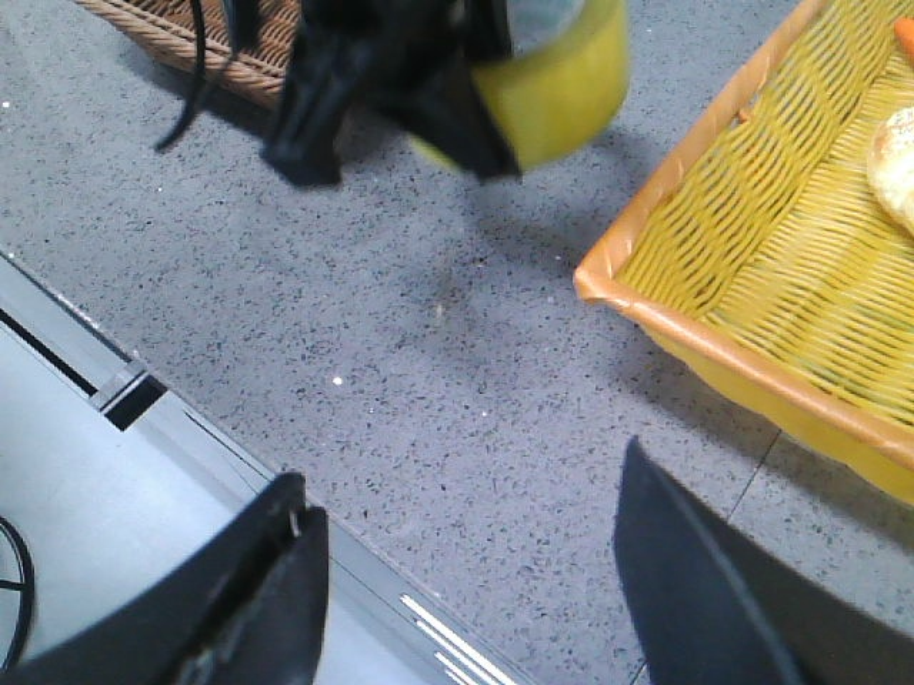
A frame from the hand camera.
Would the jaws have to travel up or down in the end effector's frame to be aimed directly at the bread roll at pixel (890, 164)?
Shift up.
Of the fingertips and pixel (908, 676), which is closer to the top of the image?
The fingertips are closer to the top edge than pixel (908, 676).
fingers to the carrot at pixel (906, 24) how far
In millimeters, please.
449 mm in a straight line.
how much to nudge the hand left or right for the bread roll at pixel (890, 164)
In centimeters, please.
Something like 20.1 cm right.
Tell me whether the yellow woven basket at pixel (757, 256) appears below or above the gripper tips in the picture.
The yellow woven basket at pixel (757, 256) appears above the gripper tips in the picture.
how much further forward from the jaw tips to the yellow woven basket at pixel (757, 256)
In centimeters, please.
23.5 cm more.
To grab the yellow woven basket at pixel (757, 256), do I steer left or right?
Should be right.
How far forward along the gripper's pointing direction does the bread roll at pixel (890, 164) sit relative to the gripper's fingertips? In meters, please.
0.242 m forward.
